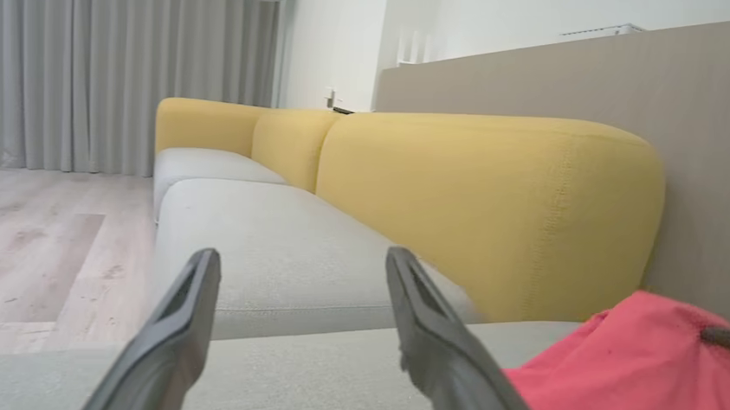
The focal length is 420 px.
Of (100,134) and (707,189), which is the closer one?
(707,189)

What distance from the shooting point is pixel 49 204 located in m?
2.028

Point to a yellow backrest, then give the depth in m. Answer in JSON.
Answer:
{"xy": [490, 210], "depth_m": 0.872}

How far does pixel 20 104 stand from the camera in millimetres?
2767

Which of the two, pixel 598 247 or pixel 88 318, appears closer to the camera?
pixel 598 247

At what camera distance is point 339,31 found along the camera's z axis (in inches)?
92.96

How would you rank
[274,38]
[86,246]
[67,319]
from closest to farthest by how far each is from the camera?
[67,319]
[86,246]
[274,38]

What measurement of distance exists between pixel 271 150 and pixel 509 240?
1.687 metres

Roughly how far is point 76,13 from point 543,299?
3.527 metres

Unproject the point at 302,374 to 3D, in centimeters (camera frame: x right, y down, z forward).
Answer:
(-5.6, 15.3, 37.1)

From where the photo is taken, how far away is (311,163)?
1.777 metres

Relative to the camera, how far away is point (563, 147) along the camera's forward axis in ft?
2.590

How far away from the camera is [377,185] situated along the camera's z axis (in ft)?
4.167

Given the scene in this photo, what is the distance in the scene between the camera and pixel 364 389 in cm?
36.1

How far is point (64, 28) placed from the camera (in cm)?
281.7

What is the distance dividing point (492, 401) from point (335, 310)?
58.9 cm

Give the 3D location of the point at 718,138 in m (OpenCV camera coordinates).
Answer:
(0.623, -0.117, 0.834)

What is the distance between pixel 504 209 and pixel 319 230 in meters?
0.377
